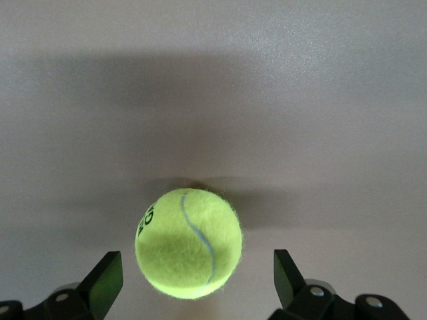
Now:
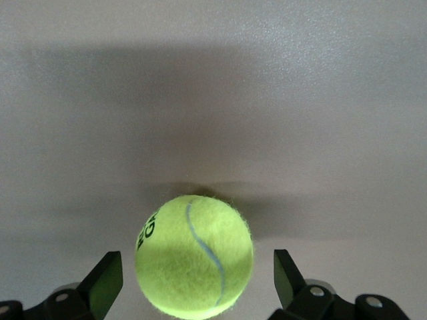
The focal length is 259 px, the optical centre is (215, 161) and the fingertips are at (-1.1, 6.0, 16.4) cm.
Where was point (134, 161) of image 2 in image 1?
[134, 158]
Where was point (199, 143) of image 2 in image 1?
[193, 141]
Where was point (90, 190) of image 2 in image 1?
[94, 185]
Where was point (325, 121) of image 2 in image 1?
[306, 121]
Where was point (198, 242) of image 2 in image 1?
[191, 227]
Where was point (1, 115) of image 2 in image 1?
[15, 117]
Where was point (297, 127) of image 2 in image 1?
[281, 126]
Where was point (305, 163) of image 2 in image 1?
[289, 159]
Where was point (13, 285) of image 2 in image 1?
[22, 275]
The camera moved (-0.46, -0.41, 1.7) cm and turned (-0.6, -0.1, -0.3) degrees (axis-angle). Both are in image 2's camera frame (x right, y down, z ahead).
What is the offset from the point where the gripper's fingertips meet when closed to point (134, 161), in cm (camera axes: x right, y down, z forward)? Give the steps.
Match in image 1: (134, 158)
Lens distortion: small
With the camera's turn undone = (134, 158) rotated by (0.6, 0.1, 0.3) degrees = (135, 155)
Disparity in y = 155 - 161 = -6 px, too small to triangulate
Depth ≈ 16.0 cm
Right of the camera = (x - centre x) × depth / focal length = (134 - 215) × 16.0 / 259 = -5.0 cm
Down from the camera = (y - centre y) × depth / focal length = (161 - 161) × 16.0 / 259 = 0.0 cm
Offset = (right, down, depth) - fingertips = (-5.0, 0.0, 16.0) - (-1.1, 6.0, 16.4) = (-3.9, -6.0, -0.4) cm
Between the fingers? no
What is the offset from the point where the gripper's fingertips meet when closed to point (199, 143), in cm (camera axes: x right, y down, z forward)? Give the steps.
Match in image 1: (193, 141)
Lens distortion: small
With the camera's turn undone = (193, 141) rotated by (0.6, 0.1, 0.3) degrees = (194, 138)
Disparity in x = 194 - 199 = -5 px, too small to triangulate
Depth ≈ 15.6 cm
Right of the camera = (x - centre x) × depth / focal length = (199 - 215) × 15.6 / 259 = -1.0 cm
Down from the camera = (y - centre y) × depth / focal length = (143 - 161) × 15.6 / 259 = -1.1 cm
Offset = (right, down, depth) - fingertips = (-1.0, -1.1, 15.6) - (-1.1, 6.0, 16.4) = (0.1, -7.1, -0.8) cm
Between the fingers? no
